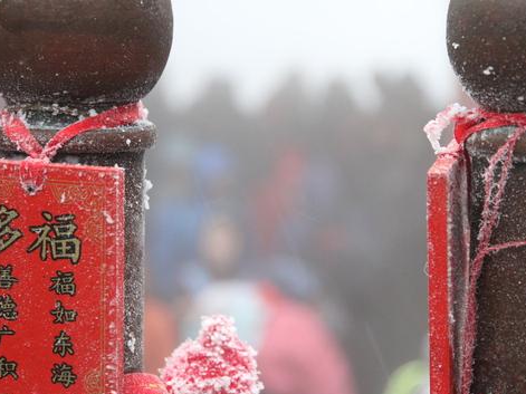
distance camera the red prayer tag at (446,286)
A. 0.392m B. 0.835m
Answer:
B
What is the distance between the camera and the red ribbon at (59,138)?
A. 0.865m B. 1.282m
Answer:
A
